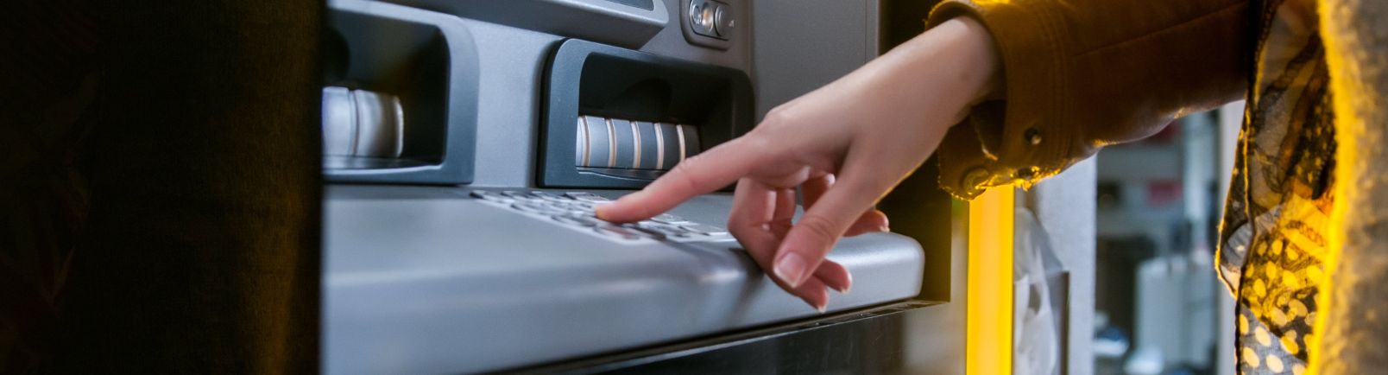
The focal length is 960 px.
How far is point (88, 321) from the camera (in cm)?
29.8
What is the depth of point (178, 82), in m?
0.281
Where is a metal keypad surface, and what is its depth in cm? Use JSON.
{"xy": [590, 224], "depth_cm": 42.5}
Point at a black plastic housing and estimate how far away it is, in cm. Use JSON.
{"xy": [634, 100], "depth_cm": 58.1}
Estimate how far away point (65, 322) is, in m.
0.306
